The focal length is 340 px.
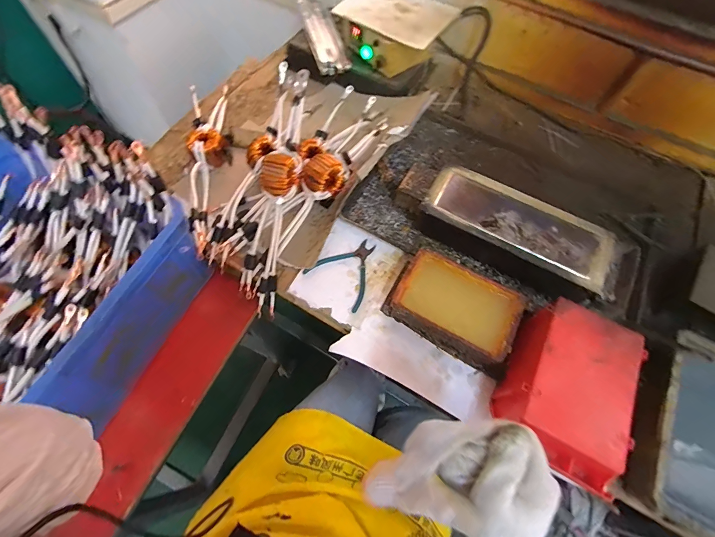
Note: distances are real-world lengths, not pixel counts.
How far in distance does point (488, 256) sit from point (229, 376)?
35.84 inches

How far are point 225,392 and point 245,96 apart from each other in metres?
0.909

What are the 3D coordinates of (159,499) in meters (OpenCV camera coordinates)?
(-0.445, 0.517, 0.762)

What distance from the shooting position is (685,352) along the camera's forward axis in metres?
0.563

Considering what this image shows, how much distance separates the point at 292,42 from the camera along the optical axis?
3.144 feet

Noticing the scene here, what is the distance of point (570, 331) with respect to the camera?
498mm

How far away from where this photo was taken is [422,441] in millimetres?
332

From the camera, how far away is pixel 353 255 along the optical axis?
26.94 inches

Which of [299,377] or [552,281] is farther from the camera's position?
[299,377]

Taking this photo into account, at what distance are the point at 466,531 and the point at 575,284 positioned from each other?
48.3 cm

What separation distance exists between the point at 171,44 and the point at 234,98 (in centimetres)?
61.7

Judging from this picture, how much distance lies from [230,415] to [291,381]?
9.70 inches

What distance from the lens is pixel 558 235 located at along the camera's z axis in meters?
0.629

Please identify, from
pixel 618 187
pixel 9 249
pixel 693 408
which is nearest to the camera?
pixel 9 249

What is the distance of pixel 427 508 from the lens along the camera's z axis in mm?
292

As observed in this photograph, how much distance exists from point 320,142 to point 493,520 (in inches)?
27.75

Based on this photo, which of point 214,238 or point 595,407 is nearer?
point 595,407

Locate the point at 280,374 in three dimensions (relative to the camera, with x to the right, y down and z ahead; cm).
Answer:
(-29.1, 40.2, 128.7)

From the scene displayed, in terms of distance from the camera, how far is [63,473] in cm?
25.4

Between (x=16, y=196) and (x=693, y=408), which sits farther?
(x=693, y=408)

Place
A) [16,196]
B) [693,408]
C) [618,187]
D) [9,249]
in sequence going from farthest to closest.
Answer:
[693,408] > [618,187] > [16,196] > [9,249]

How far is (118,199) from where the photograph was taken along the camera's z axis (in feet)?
1.927

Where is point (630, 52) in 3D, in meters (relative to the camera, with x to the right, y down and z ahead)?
(0.613, -0.485, 0.767)
